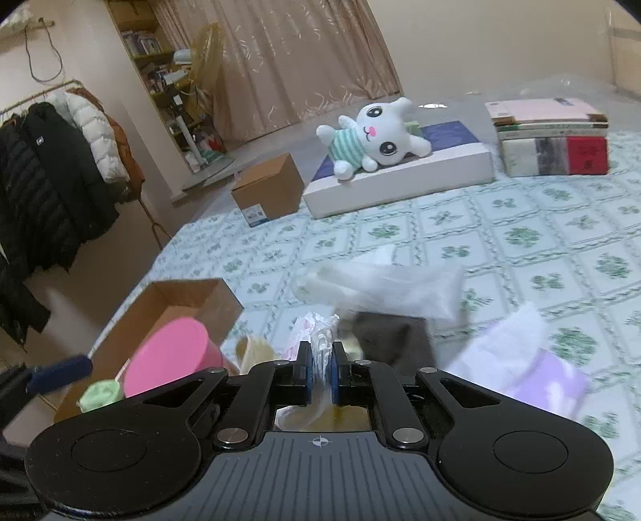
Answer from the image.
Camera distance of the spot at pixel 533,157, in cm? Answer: 39.7 cm
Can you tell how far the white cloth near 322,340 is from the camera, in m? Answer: 0.133 m
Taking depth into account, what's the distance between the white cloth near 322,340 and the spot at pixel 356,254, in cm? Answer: 32.2 cm
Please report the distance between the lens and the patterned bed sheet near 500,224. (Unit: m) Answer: 0.360 m
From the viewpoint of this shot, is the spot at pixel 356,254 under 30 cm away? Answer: no
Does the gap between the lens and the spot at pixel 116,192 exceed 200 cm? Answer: no
